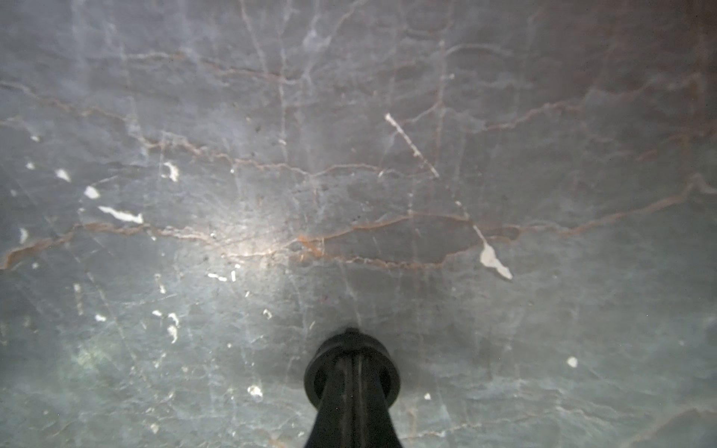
What distance separates the spot at pixel (185, 195) from the spot at pixel (390, 391) in centimeters? Return JSON. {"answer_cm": 9.7}
How far from the camera would you say the round black plug is in centimeters? Return JSON. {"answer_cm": 9.3}
